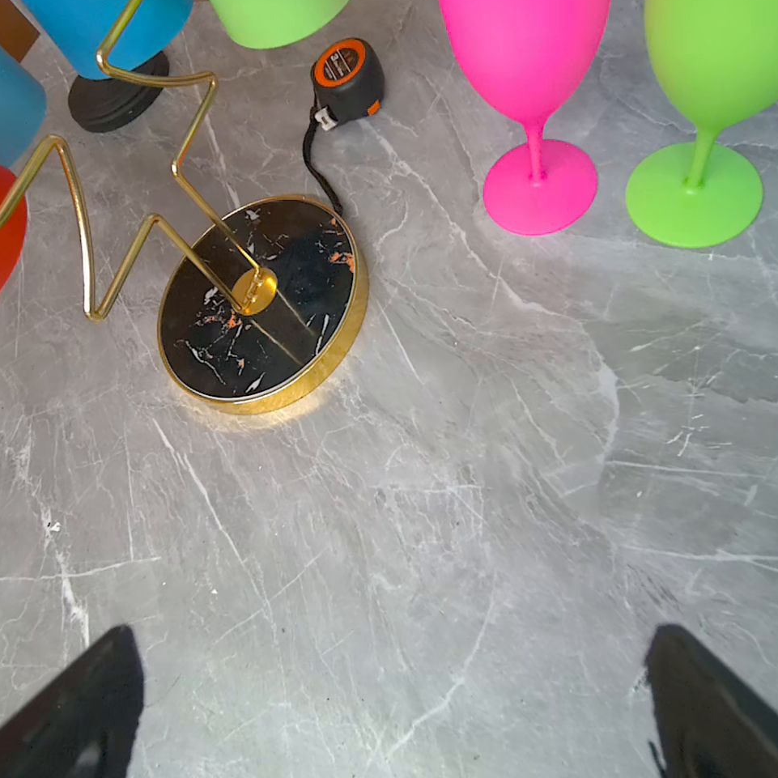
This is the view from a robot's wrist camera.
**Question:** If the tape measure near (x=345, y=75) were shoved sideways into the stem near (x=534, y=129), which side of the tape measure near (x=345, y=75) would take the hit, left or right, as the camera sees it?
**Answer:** right

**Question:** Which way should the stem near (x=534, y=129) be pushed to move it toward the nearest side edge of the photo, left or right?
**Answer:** right

